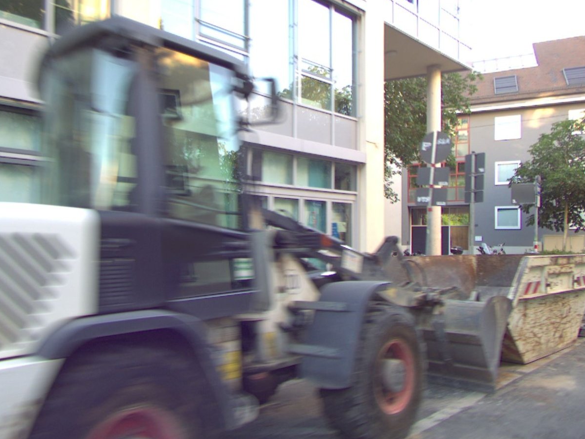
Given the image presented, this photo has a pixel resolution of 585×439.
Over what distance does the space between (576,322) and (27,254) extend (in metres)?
7.67

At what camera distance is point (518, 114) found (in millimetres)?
34959

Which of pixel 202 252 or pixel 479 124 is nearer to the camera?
pixel 202 252

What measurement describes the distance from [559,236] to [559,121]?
6400 millimetres

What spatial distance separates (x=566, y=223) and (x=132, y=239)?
33.2 meters

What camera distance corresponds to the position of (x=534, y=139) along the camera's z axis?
34.6m

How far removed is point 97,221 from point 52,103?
39.1 inches

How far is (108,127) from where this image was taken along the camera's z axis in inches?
100

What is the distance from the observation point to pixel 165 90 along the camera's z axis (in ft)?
8.57

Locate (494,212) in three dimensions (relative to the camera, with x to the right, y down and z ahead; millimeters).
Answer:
(13250, -422, 35185)

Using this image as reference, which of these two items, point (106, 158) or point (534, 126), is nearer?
point (106, 158)

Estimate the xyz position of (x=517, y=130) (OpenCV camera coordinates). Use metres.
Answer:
(15.97, -6.21, 38.49)

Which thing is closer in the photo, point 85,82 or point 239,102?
point 85,82

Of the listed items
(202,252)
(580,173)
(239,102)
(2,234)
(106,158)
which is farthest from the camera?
(580,173)

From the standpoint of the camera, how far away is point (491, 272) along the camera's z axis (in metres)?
9.24

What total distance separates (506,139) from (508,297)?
3260 cm

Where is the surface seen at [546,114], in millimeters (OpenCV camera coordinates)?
(16033, -6504, 34431)

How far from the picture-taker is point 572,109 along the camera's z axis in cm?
3398

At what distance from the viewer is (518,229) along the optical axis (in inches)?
1367

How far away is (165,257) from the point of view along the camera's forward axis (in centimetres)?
244

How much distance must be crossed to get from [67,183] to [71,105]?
0.75 meters

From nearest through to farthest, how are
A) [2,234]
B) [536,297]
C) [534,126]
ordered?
[2,234]
[536,297]
[534,126]

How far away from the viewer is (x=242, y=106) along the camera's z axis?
3101mm
